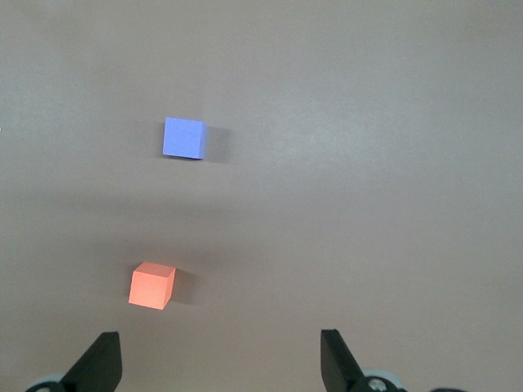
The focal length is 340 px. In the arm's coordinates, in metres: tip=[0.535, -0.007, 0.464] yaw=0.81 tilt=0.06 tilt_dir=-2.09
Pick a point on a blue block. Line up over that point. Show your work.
Blue block: at (185, 136)
Going straight down, the gripper lands at: (250, 212)
Error right in the picture ≈ -0.103 m
Error up in the picture ≈ 0.133 m
Picture right, in the arm's axes = (cos(yaw), sin(yaw)) = (cos(0.81), sin(0.81)) = (0.689, 0.724)
Picture up, in the arm's axes = (-sin(yaw), cos(yaw)) = (-0.724, 0.689)
Move = error right × picture right + error up × picture up = -0.103 × (0.689, 0.724) + 0.133 × (-0.724, 0.689) = (-0.167, 0.017) m
Target = tip + move = (0.535, -0.007) + (-0.167, 0.017) = (0.368, 0.010) m
Distance to move = √((-0.167)² + 0.017²) = 0.168 m
Already lined up (within 0.02 m)? 0.168 ≥ 0.02, so no
